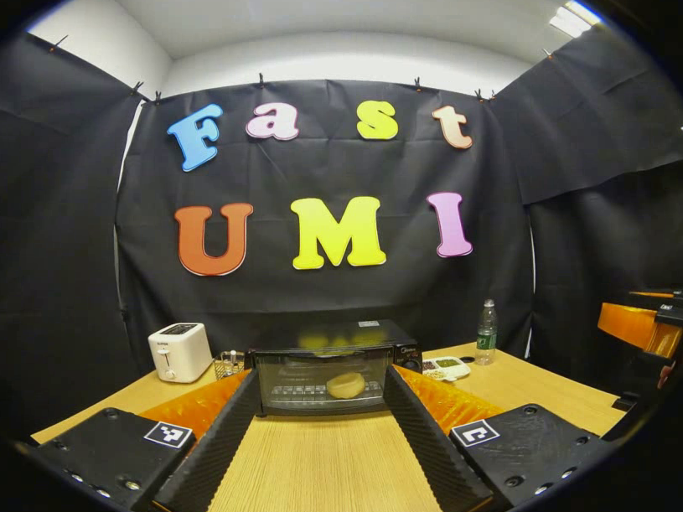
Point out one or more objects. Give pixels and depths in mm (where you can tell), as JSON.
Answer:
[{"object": "wooden tabletop", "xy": [313, 475]}, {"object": "electric oven", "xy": [333, 367], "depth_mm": 498}, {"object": "white toaster", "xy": [179, 351], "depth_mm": 586}, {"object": "clear bottle", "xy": [486, 343]}]

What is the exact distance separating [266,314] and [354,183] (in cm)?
68.4

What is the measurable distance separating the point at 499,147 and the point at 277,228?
3.890ft

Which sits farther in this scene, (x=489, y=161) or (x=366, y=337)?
(x=489, y=161)

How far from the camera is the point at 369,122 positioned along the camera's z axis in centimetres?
110.3

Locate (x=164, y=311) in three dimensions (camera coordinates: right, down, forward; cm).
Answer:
(-71.1, 25.7, 88.8)

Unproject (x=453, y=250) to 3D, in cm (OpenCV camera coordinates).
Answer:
(47.1, -2.3, 104.9)

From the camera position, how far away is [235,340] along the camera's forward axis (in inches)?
36.38

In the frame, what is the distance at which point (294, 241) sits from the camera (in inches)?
39.35

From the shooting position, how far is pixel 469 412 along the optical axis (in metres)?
0.085

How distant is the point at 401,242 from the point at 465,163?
531mm

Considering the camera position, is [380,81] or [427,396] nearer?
[427,396]

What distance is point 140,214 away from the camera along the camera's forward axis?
882 millimetres

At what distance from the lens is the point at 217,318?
924mm

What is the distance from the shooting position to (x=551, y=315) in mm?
899

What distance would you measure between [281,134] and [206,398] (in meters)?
1.191

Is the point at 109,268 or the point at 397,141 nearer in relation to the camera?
the point at 109,268

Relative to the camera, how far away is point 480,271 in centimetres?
106.3
